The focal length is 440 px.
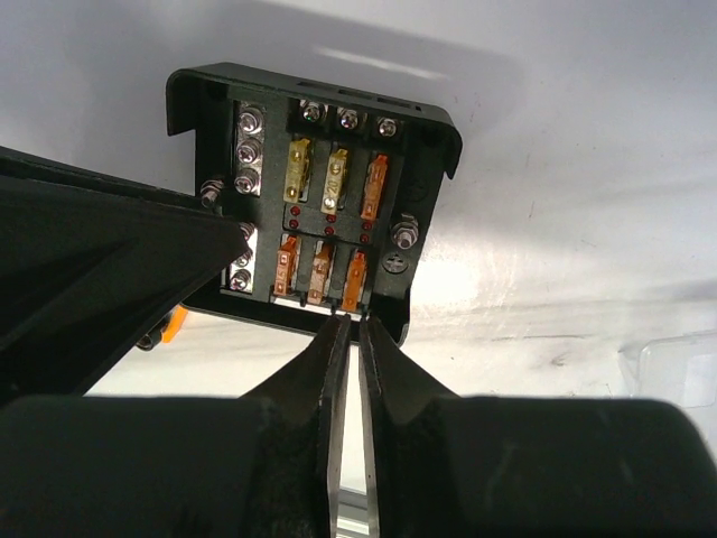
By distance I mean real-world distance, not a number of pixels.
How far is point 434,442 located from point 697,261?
18.3cm

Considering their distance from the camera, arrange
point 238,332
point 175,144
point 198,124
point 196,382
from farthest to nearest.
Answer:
point 196,382, point 238,332, point 175,144, point 198,124

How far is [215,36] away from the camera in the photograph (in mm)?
150

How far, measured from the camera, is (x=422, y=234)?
158mm

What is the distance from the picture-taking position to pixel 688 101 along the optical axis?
0.146m

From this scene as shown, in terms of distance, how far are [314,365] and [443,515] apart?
59 millimetres

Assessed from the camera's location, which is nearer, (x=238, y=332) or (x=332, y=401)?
(x=332, y=401)

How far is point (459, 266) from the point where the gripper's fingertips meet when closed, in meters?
0.063

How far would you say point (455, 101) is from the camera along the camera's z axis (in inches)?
6.03

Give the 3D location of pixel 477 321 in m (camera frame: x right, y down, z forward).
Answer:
(0.052, 0.022, 0.198)

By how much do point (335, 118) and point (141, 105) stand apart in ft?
0.264

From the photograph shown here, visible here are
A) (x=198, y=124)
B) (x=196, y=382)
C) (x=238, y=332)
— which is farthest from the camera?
(x=196, y=382)

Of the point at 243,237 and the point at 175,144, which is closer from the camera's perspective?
the point at 243,237

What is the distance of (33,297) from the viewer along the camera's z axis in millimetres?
107

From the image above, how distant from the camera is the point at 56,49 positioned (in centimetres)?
15.7

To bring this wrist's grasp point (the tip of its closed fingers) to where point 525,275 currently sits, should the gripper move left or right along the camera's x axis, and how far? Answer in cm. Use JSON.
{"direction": "right", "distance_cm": 7.5}

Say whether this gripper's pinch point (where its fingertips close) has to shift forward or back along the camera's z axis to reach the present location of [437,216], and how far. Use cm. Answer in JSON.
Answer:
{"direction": "forward", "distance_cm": 2.6}

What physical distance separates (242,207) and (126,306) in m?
0.049

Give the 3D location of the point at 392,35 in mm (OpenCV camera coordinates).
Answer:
(10, -79, 145)

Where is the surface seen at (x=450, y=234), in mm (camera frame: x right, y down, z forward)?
(36, -15, 179)

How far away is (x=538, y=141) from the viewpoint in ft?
0.516

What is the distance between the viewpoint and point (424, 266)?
187mm

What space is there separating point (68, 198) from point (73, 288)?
23 mm

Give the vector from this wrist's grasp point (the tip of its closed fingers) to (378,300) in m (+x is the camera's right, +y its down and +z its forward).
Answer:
(0.012, -0.007, 0.021)

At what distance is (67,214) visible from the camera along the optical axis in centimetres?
10.7

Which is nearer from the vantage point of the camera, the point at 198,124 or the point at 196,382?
the point at 198,124

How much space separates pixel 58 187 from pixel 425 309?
0.467 ft
